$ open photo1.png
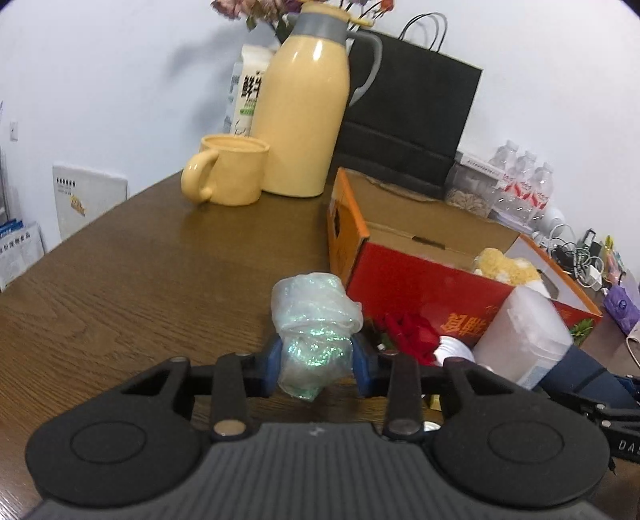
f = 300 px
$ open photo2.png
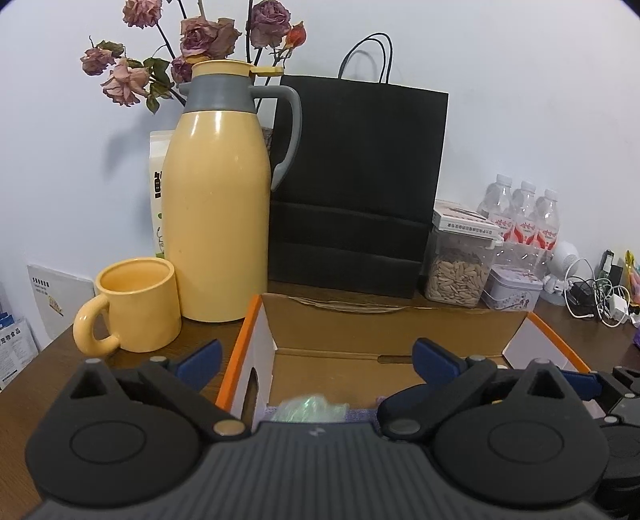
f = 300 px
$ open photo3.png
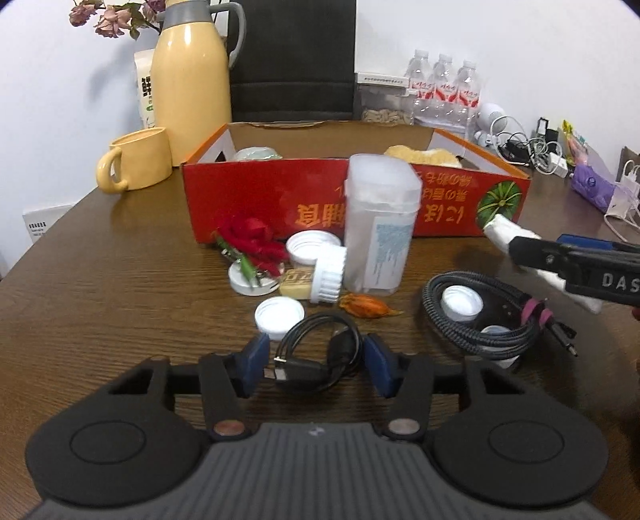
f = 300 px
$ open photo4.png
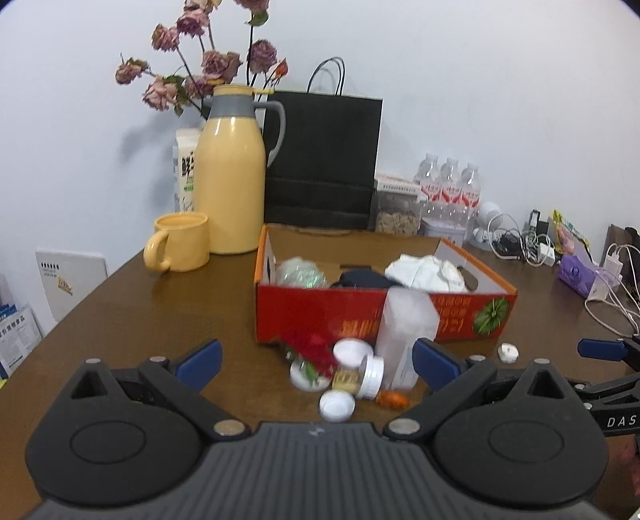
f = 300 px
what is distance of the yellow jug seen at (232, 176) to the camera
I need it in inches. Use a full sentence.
The scene depth at the yellow jug seen at (232, 176) is 19.3 in.
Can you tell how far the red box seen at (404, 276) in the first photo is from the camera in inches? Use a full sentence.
The red box seen at (404, 276) in the first photo has a depth from the camera of 7.8 in.
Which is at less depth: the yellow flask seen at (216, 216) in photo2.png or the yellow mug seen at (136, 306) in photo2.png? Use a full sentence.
Between the yellow flask seen at (216, 216) in photo2.png and the yellow mug seen at (136, 306) in photo2.png, the one closer to the camera is the yellow mug.
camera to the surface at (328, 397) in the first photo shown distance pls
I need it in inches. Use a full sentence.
The estimated depth of the surface at (328, 397) in the first photo shown from the camera is 7.0 in.
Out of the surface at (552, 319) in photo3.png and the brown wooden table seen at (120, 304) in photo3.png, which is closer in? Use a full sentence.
The surface at (552, 319) in photo3.png and the brown wooden table seen at (120, 304) in photo3.png differ in depth, and the closer of them is the surface at (552, 319) in photo3.png.
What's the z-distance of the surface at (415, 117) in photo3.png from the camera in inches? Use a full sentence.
Seen from the camera, the surface at (415, 117) in photo3.png lies at a depth of 22.9 in.
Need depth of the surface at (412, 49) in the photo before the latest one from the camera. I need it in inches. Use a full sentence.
As far as I can tell, the surface at (412, 49) in the photo before the latest one is 21.3 in from the camera.
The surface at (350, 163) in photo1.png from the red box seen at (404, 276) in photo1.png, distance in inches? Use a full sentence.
Taking depth into account, the surface at (350, 163) in photo1.png and the red box seen at (404, 276) in photo1.png are 16.4 in apart.
